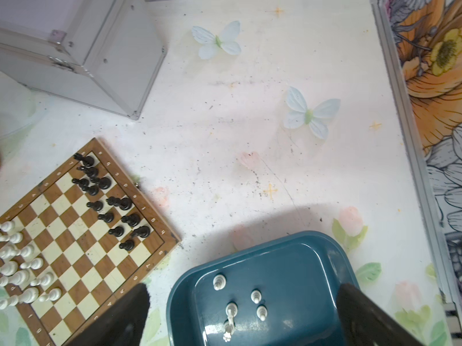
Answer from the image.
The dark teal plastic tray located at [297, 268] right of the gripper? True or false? true
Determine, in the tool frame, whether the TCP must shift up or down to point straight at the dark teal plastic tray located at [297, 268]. down
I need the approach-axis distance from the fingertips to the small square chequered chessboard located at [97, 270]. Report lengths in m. roughly 0.155 meters
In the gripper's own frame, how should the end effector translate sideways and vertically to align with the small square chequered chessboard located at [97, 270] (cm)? 22.7 centimeters to the left, 16.5 centimeters down
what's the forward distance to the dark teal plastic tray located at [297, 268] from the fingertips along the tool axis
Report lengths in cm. roughly 15.7 centimeters
